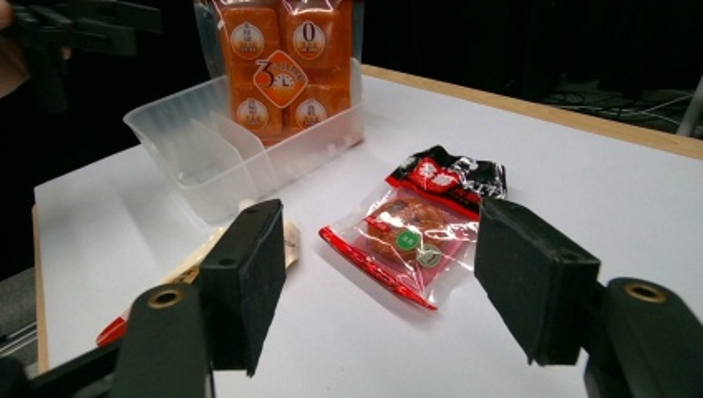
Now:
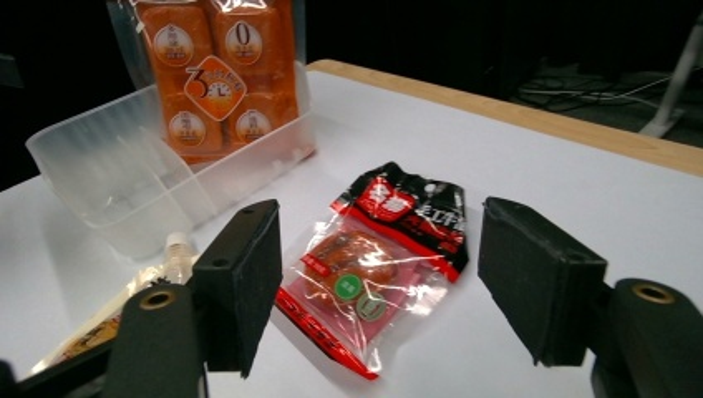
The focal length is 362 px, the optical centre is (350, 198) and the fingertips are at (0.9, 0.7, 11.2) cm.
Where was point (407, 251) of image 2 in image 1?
[457, 215]
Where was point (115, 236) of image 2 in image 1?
[191, 202]
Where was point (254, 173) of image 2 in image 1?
[310, 155]
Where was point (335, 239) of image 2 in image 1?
[393, 205]
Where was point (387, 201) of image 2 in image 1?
[435, 177]
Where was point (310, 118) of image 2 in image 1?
[360, 110]
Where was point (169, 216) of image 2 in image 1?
[239, 186]
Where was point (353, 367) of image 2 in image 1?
[415, 303]
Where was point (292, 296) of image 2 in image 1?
[357, 249]
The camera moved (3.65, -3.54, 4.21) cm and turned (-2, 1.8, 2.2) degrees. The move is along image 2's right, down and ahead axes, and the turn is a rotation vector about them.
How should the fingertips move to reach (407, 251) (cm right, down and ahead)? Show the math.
Same point in image 1: (457, 215)
Lens distortion: small
Corrected for the turn = (457, 215) rotated by (2, -1.8, -2.2) degrees = (445, 198)
Disparity in y = 198 − 251 = -53 px
Pixels from centre = 198 − 198 = 0 px
Depth = (focal length × move down − pixels from centre × move ahead) ÷ disparity = (362 × (-3.54) − 0 × 4.21) ÷ (-53) = (-1281.48 − 0) ÷ (-53) = -1281.48 ÷ (-53) = 24.2 cm
Right of the camera = (x − centre x) × depth ÷ focal length = (407 − 350) × 24.2 ÷ 362 = 3.8 cm
Down from the camera = (y − centre y) × depth ÷ focal length = (251 − 198) × 24.2 ÷ 362 = 3.5 cm
Offset = (right, down, depth) − fingertips = (3.8, 3.5, 24.2) − (0.9, 0.7, 11.2) = (2.9, 2.8, 13.0) cm
Is that point where the fingertips would close? no
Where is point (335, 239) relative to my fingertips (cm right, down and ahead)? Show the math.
Same point in image 1: (393, 205)
Lens distortion: small
Corrected for the turn = (393, 205) rotated by (2, -1.8, -2.2) degrees = (382, 191)
Disparity in y = 191 − 239 = -48 px
Pixels from centre = 191 − 198 = -7 px
Depth = (focal length × move down − pixels from centre × move ahead) ÷ disparity = (362 × (-3.54) − (-7) × 4.21) ÷ (-48) = (-1281.48 − (-29.47)) ÷ (-48) = -1252.01 ÷ (-48) = 26.1 cm
Right of the camera = (x − centre x) × depth ÷ focal length = (335 − 350) × 26.1 ÷ 362 = -1.1 cm
Down from the camera = (y − centre y) × depth ÷ focal length = (239 − 198) × 26.1 ÷ 362 = 3.0 cm
Offset = (right, down, depth) − fingertips = (-1.1, 3.0, 26.1) − (0.9, 0.7, 11.2) = (-2.0, 2.3, 14.9) cm
Is that point where the fingertips would close? no
